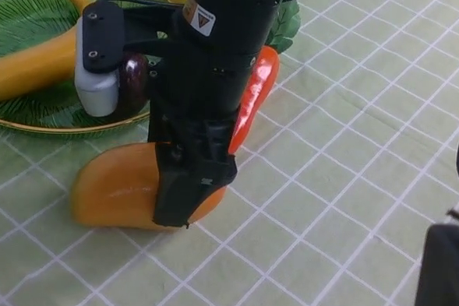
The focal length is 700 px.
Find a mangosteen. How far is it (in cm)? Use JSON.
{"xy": [134, 80], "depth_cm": 44.6}
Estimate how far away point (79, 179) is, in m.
0.508
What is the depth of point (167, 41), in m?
0.423
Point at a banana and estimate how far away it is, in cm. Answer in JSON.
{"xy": [21, 68], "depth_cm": 58.1}
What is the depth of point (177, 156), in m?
0.438
